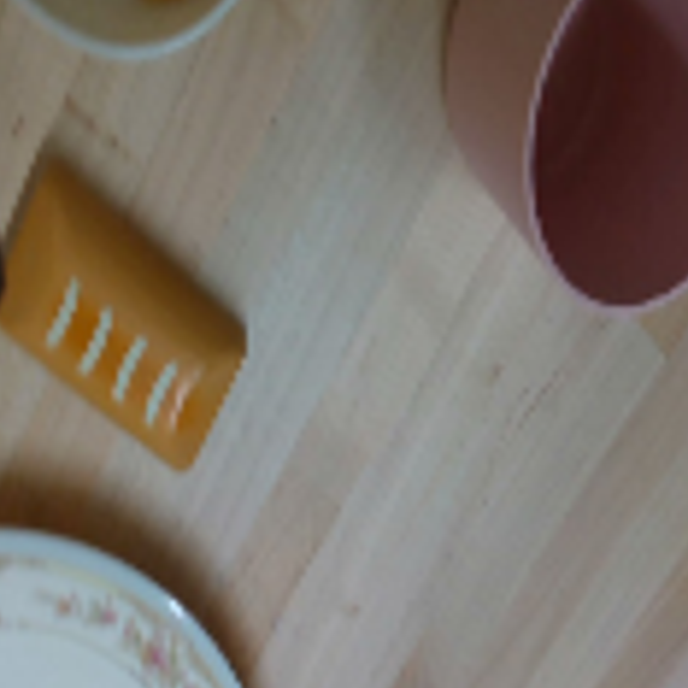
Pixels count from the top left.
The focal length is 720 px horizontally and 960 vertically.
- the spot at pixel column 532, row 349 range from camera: 0.339 m
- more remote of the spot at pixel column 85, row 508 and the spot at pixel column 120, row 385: The spot at pixel column 85, row 508
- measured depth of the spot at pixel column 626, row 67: 0.294 m
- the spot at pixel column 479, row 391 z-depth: 0.343 m
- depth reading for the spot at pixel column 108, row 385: 0.285 m
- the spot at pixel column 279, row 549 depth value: 0.354 m
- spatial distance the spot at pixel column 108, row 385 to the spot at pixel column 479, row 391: 0.166 m
